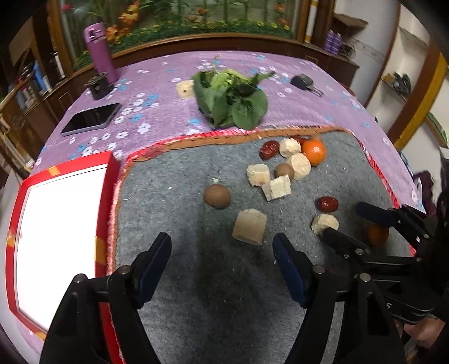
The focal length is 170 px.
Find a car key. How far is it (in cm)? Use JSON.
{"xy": [304, 83], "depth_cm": 31.6}
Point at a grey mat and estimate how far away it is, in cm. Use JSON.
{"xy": [196, 280], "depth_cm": 13.7}
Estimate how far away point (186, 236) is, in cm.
15.9
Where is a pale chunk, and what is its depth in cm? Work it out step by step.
Position in the image: (250, 226)
Endpoints: (234, 222), (265, 229)
Span in pixels = sqrt((265 - 234)^2 + (229 - 222)^2) = 32 px
Real span ≈ 2.7 cm
Distance from the camera = focal length * real span / span in pixels = 170 * 2.7 / 32 = 14.3 cm
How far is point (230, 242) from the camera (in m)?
0.157
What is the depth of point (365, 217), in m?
0.152
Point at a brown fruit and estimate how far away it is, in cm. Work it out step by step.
Position in the image: (217, 196)
Endpoints: (204, 191), (231, 201)
Span in pixels = sqrt((231 - 204)^2 + (201 - 191)^2) = 29 px
Real span ≈ 2.8 cm
Distance from the camera = focal length * real span / span in pixels = 170 * 2.8 / 29 = 16.4 cm
